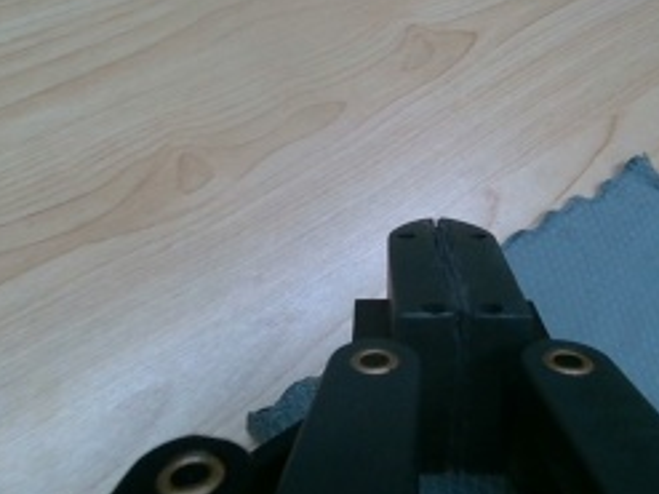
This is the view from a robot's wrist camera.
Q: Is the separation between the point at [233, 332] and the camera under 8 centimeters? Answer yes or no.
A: no
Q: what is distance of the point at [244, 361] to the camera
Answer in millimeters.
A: 159 millimeters
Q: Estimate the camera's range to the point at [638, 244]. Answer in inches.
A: 7.2 inches
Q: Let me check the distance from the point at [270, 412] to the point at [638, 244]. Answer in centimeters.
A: 12.9 centimeters
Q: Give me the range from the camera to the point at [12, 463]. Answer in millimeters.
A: 145 millimeters
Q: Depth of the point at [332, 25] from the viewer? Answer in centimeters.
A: 22.4 centimeters
